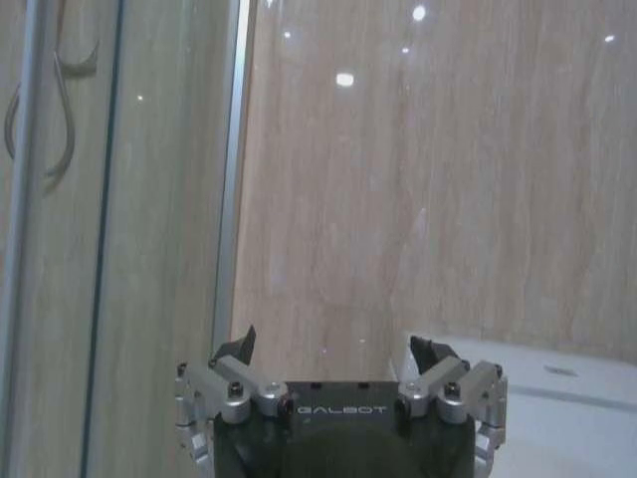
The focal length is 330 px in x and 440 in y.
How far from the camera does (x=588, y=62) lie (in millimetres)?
745

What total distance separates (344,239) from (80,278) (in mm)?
503

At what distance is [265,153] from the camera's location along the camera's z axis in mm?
779

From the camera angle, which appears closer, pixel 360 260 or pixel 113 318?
pixel 113 318

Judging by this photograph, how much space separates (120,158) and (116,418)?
304 millimetres

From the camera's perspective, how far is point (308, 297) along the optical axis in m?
0.742

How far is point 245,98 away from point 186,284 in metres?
0.349

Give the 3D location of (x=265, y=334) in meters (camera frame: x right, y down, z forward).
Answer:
(-0.128, 0.155, 0.741)

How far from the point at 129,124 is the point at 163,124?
0.091m

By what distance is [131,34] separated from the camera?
0.400m

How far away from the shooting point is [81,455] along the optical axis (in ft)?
1.405

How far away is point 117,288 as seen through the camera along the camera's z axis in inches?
17.58

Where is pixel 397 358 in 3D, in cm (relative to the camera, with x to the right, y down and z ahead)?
(16.3, 18.5, 70.0)

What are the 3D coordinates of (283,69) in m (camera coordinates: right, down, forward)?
(-0.094, -0.319, 0.794)

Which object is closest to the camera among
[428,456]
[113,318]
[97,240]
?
[428,456]

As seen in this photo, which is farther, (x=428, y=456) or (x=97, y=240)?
(x=97, y=240)

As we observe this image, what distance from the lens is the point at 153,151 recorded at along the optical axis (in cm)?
48.4

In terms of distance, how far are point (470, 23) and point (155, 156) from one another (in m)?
0.726

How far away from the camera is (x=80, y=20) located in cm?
33.4

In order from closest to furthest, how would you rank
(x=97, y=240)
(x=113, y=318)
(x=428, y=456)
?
1. (x=428, y=456)
2. (x=97, y=240)
3. (x=113, y=318)

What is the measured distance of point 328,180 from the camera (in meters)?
0.763

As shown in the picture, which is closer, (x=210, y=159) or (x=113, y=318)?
(x=113, y=318)

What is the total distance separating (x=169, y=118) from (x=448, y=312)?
2.055ft
